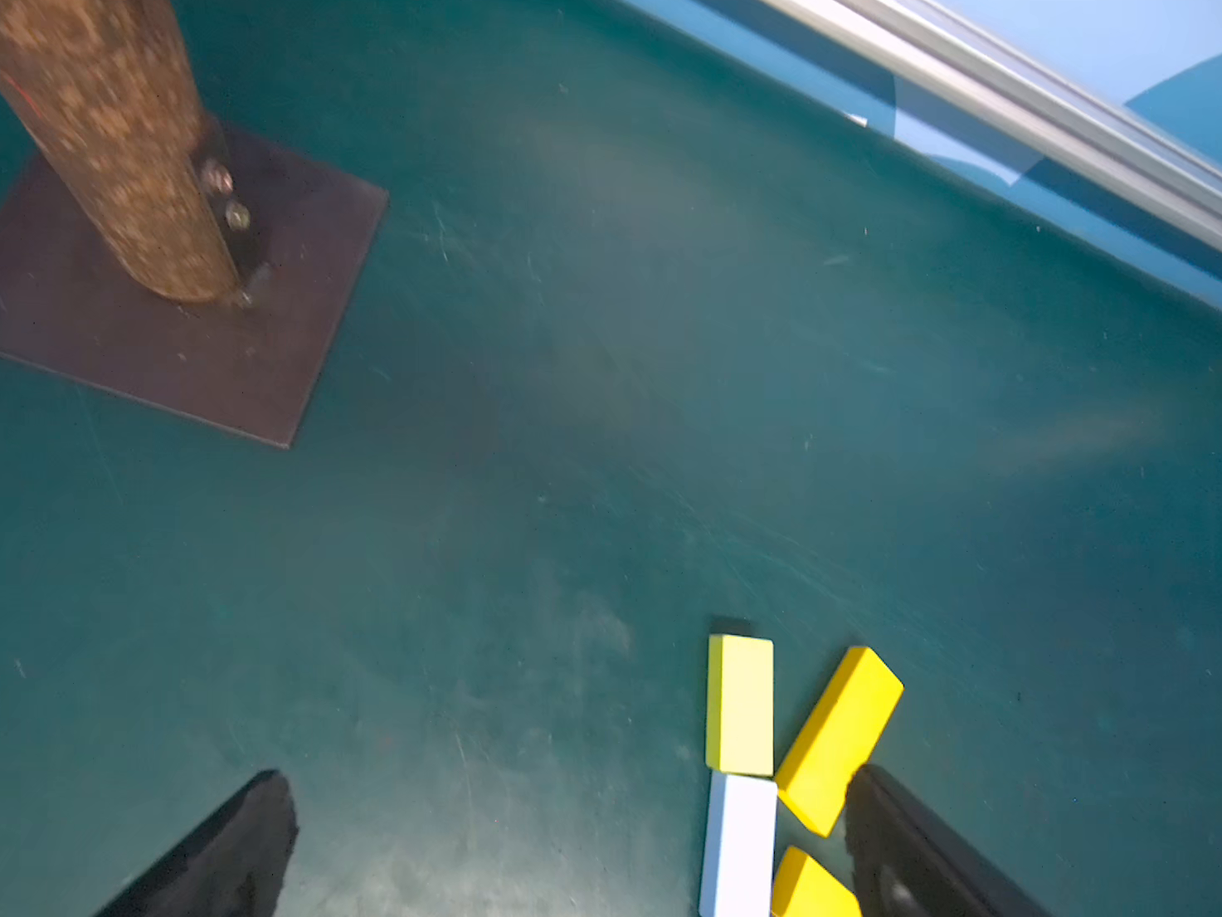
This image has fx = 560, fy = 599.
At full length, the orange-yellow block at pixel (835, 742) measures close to 87 millimeters.
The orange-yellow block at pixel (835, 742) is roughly 35 millimeters across.
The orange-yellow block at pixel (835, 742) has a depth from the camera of 281 millimeters.
